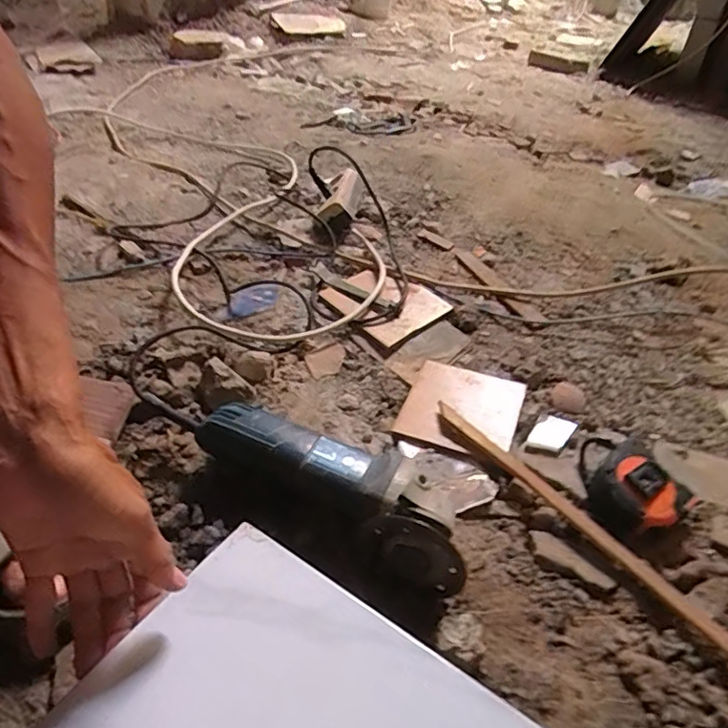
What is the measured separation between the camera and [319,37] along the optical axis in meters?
2.130

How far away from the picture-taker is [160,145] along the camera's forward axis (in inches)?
49.67

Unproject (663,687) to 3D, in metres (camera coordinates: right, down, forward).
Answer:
(0.249, 0.269, 0.466)

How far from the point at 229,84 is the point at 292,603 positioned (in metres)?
1.797

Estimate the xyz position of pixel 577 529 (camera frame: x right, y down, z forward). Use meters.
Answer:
(0.214, 0.165, 0.558)

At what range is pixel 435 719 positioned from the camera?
362 mm

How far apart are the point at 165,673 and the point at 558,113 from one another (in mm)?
1931

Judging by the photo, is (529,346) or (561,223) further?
(561,223)

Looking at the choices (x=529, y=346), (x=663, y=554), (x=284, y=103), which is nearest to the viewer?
(x=663, y=554)

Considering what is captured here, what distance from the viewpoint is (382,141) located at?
1.330m

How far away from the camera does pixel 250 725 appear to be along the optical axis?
0.357 metres

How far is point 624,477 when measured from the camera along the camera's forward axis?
55.6 cm

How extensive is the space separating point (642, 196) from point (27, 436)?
4.229 feet

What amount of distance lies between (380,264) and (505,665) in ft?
1.862

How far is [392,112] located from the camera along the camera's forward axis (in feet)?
5.062

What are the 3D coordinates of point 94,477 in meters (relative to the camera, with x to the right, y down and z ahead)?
(-0.156, 0.066, 0.329)

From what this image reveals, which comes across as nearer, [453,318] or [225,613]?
[225,613]

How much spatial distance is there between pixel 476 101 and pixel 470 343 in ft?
4.128

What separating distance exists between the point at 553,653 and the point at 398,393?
1.048ft

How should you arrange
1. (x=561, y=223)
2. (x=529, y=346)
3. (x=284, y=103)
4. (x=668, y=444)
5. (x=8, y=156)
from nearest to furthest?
(x=8, y=156), (x=668, y=444), (x=529, y=346), (x=561, y=223), (x=284, y=103)

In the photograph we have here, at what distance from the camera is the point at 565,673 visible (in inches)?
18.54

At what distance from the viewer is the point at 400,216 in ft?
3.346

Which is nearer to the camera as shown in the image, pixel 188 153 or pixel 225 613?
pixel 225 613
